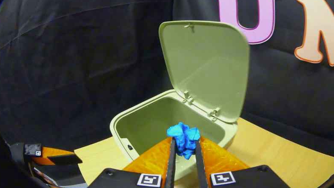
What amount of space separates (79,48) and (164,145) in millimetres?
765

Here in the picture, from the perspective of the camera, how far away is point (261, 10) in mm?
395

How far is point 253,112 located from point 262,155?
1.117 ft

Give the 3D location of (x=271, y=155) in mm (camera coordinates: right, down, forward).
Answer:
(395, 281, 380)

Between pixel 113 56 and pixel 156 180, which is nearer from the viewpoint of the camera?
pixel 156 180

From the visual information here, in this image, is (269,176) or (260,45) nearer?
(269,176)

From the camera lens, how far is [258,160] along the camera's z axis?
371mm

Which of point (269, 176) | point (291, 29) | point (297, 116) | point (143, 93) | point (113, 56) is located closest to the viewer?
point (269, 176)

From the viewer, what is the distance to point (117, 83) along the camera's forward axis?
843 millimetres

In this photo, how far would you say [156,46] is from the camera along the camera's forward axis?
86.2cm

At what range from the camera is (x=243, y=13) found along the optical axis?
0.472m

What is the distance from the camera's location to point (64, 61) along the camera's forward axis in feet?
1.980

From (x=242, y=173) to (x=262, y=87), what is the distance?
26.58 inches

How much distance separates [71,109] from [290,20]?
4.117 feet

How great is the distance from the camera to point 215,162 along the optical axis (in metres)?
0.089

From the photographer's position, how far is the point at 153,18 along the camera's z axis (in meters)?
0.743

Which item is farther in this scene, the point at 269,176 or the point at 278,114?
the point at 278,114

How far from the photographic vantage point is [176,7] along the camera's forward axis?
73.3 centimetres

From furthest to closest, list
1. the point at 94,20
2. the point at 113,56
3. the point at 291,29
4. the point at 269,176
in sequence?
the point at 113,56, the point at 94,20, the point at 291,29, the point at 269,176

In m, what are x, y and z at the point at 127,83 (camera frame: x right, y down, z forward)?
(-0.256, -0.075, 0.881)

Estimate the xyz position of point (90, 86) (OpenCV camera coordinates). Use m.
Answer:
(-0.462, -0.047, 0.752)

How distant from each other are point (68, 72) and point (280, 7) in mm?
1105

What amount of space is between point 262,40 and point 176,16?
0.562 meters
